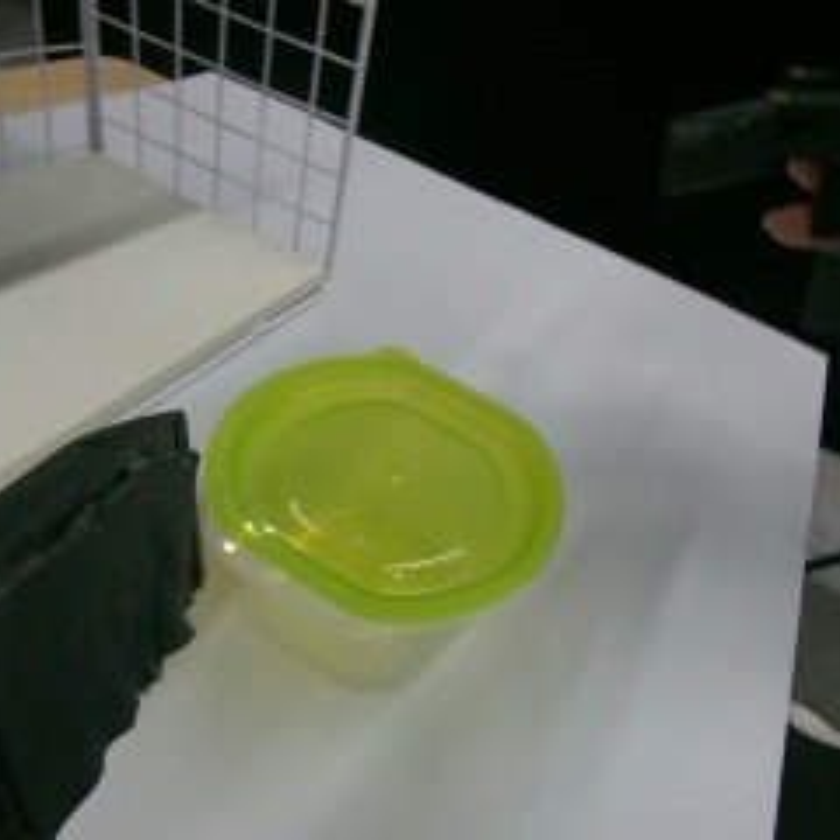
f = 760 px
* **the tub at (386, 502) grasp width:** 11 cm
